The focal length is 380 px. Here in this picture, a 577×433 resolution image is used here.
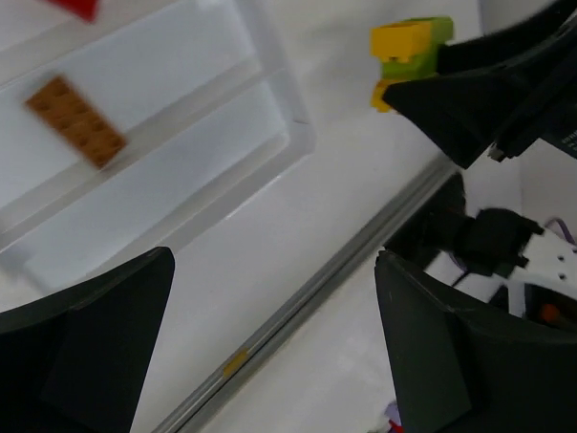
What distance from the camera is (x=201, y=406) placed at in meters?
0.414

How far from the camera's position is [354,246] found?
1.661 ft

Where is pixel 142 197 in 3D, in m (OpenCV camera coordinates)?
(-0.122, -0.016, 0.312)

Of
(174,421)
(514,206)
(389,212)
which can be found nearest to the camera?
(174,421)

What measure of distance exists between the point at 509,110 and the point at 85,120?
28.0 centimetres

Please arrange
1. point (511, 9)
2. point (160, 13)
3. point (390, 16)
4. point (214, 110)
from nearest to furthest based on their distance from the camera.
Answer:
1. point (160, 13)
2. point (214, 110)
3. point (390, 16)
4. point (511, 9)

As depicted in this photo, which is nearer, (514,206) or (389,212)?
(389,212)

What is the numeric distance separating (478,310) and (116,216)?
11.21 inches

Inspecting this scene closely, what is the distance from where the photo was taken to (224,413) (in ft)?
1.410

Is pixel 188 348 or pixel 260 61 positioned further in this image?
pixel 188 348

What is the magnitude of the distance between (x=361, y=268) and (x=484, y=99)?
320mm

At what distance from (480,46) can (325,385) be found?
0.462 m

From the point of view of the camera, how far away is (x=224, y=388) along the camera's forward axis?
16.77 inches

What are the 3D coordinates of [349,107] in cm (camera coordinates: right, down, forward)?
(7.0, -12.6, 43.5)

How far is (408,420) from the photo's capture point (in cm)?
10.8

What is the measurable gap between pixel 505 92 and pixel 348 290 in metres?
0.342

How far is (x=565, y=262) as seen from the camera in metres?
0.440

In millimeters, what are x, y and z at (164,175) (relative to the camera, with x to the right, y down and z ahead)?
(-106, -35, 319)

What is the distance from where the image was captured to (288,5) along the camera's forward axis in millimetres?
352

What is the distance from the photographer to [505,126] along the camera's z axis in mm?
230

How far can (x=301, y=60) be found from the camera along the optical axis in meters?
0.378

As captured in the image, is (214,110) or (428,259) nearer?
(214,110)

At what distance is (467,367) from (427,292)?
0.088ft
